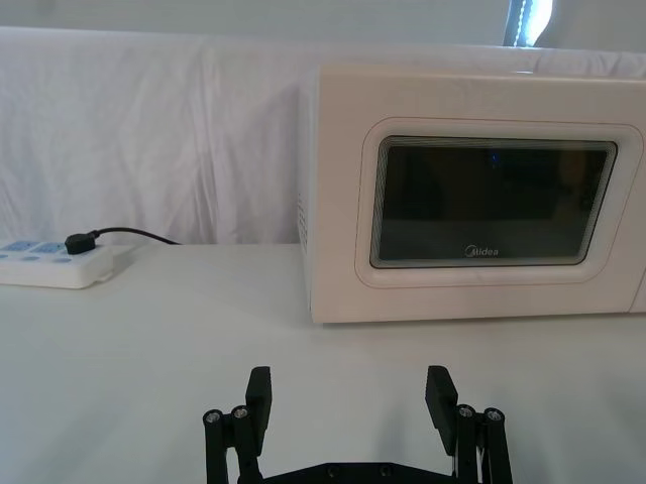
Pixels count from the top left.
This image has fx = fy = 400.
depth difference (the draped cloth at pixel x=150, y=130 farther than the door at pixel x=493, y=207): 22.8 cm
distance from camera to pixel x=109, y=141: 60.6 cm
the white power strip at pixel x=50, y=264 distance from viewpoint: 47.3 cm
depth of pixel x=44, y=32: 55.4 cm
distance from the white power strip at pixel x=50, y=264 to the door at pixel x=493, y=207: 50.0 cm
